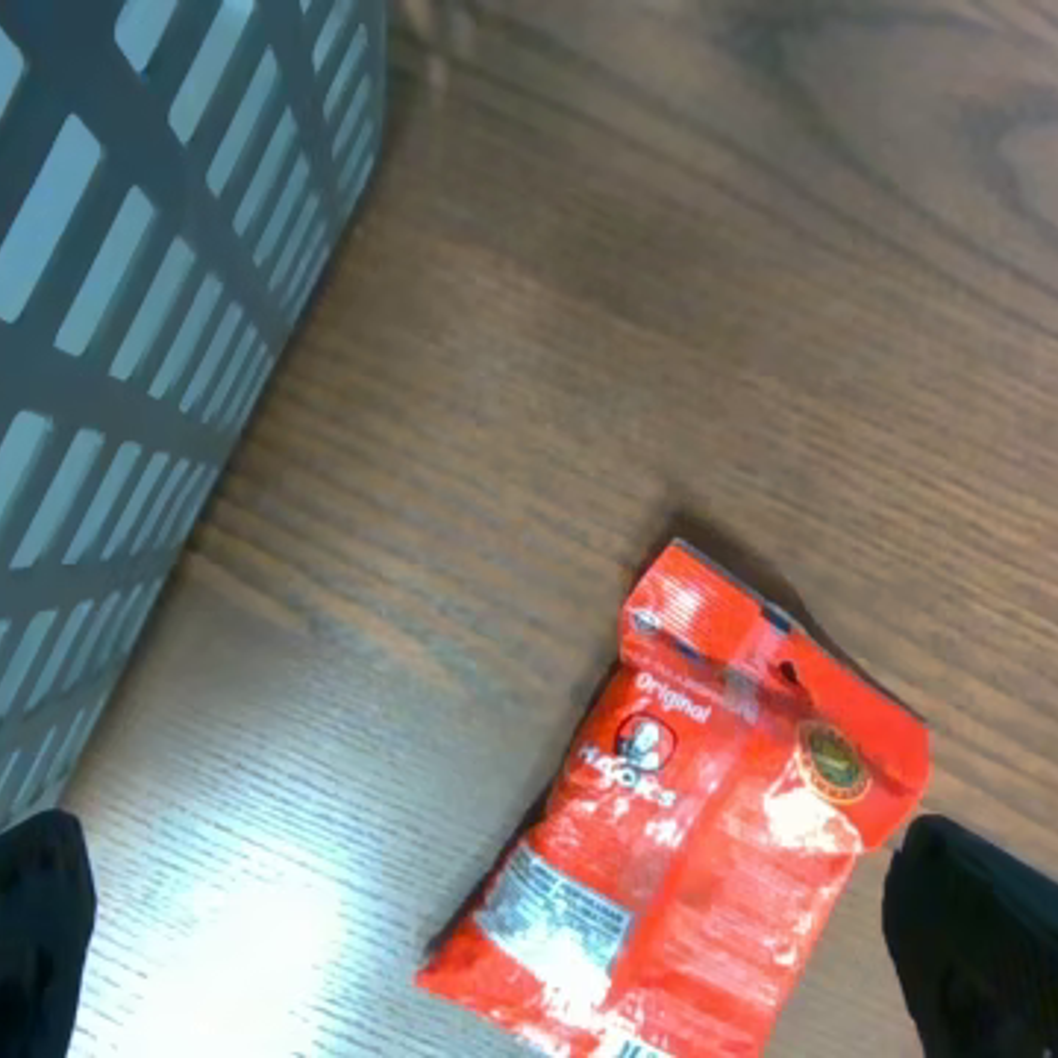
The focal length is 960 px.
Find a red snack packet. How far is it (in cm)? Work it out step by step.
Position in the image: (742, 777)
Edges: (562, 771), (826, 919)
Apparent size = √((826 - 562)² + (919 - 771)²) = 303 px
Real size ≈ 9.2 cm
Distance from the camera = focal length × real size / apparent size = 960 × 9.2 / 303 = 29.1 cm
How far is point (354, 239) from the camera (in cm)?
33.2
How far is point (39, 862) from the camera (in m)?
0.087
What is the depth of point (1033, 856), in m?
0.322
